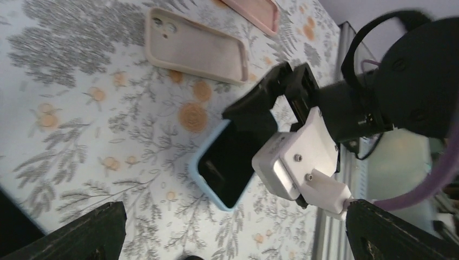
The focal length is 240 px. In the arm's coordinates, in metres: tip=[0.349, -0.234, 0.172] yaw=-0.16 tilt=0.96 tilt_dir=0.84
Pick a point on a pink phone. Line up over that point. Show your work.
Pink phone: at (258, 11)
Where the gripper would land: (129, 211)
Error right in the image ≈ 0.180 m
Error up in the image ≈ 0.340 m
Image right, in the arm's axes = (cos(yaw), sin(yaw)) = (cos(-0.16), sin(-0.16)) = (0.987, -0.159)
Image up, in the arm's axes = (-sin(yaw), cos(yaw)) = (0.159, 0.987)
Move = error right × image right + error up × image up = 0.180 × (0.987, -0.159) + 0.340 × (0.159, 0.987) = (0.232, 0.307) m
Target = tip + move = (0.349, -0.234) + (0.232, 0.307) = (0.581, 0.073) m
Length of the move = √(0.232² + 0.307²) = 0.385 m
Lined up already (within 0.02 m)? 0.385 ≥ 0.02, so no
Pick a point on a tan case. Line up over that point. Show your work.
Tan case: at (190, 49)
Where the gripper would land: (129, 211)
Error right in the image ≈ 0.051 m
Error up in the image ≈ 0.202 m
Image right, in the arm's axes = (cos(yaw), sin(yaw)) = (cos(-0.16), sin(-0.16)) = (0.987, -0.159)
Image up, in the arm's axes = (-sin(yaw), cos(yaw)) = (0.159, 0.987)
Move = error right × image right + error up × image up = 0.051 × (0.987, -0.159) + 0.202 × (0.159, 0.987) = (0.082, 0.191) m
Target = tip + move = (0.349, -0.234) + (0.082, 0.191) = (0.431, -0.043) m
Length of the move = √(0.082² + 0.191²) = 0.208 m
Lined up already (within 0.02 m)? 0.208 ≥ 0.02, so no
